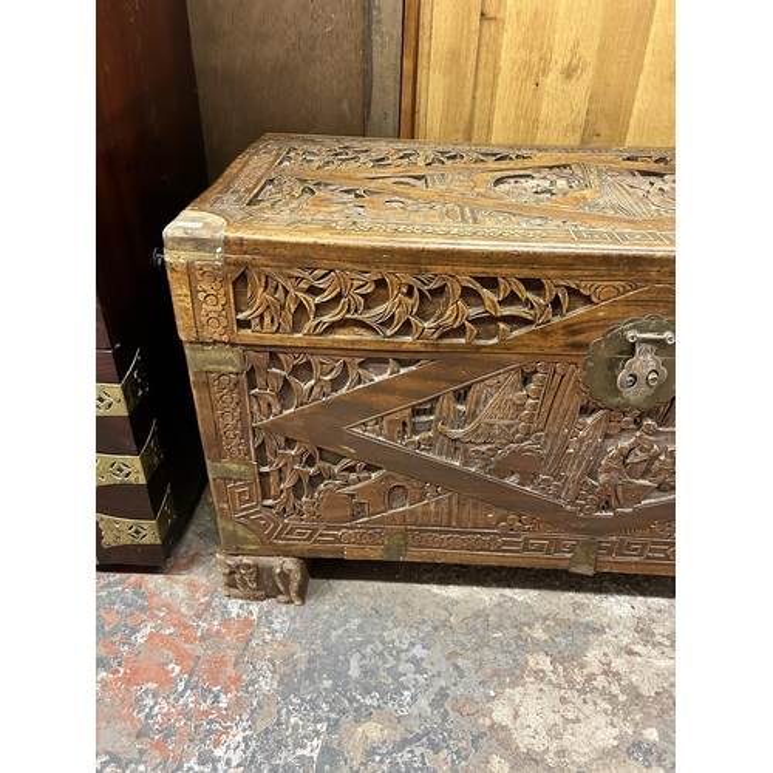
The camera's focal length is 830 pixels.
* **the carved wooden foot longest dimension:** 11.0 centimeters
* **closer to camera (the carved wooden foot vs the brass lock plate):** The brass lock plate
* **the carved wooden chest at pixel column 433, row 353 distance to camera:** 91.4 centimeters
